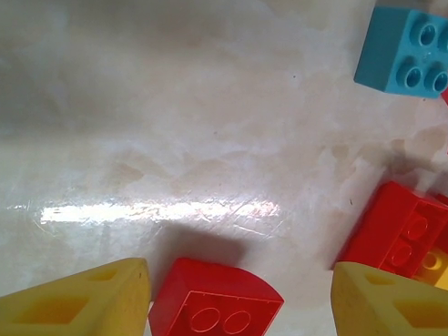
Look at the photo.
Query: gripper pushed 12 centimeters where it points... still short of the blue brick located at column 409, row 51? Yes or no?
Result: no
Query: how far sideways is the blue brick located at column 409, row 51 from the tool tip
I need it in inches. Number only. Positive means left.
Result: -2.5
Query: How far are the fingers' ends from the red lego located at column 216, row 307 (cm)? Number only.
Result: 6.1
